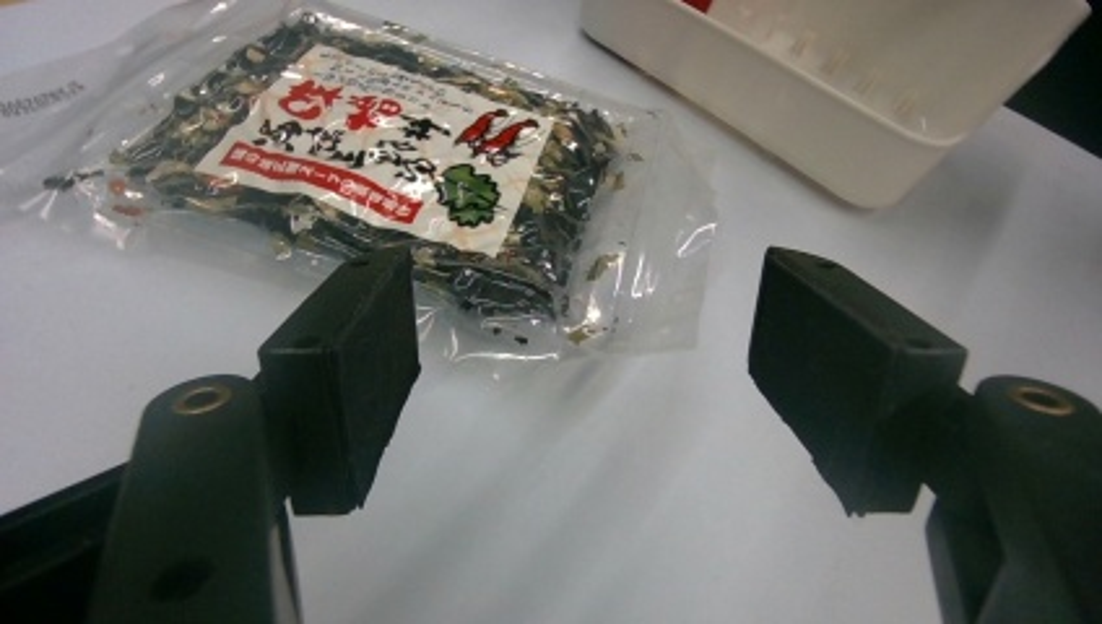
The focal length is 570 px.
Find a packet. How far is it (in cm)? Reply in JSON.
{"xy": [289, 118], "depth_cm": 23.2}
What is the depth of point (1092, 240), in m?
0.334
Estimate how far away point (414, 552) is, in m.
0.161
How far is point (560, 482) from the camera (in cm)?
18.2
